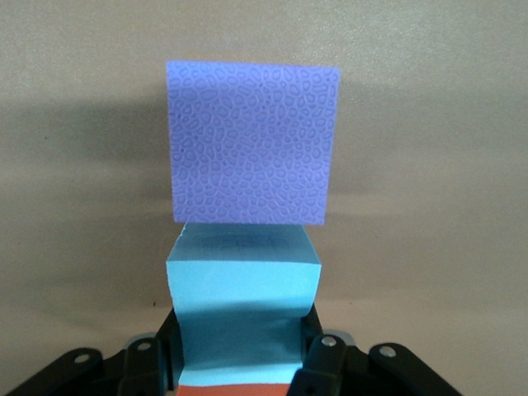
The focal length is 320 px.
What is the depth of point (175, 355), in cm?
12.5
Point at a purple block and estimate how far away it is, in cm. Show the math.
Pixel: (252, 125)
Endpoints: (170, 141), (332, 144)
Apparent size = sqrt((332 - 170)**2 + (144 - 141)**2) = 162 px
Physical size ~ 5.6 cm
Distance from the camera = focal length * physical size / apparent size = 320 * 5.6 / 162 = 11.1 cm
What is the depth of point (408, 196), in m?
0.188
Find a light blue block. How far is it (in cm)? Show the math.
Pixel: (244, 280)
Endpoints: (173, 304), (311, 304)
Apparent size = 311 - 173 = 138 px
Physical size ~ 5.6 cm
Distance from the camera = focal length * physical size / apparent size = 320 * 5.6 / 138 = 13.0 cm
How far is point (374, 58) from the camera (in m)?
0.161
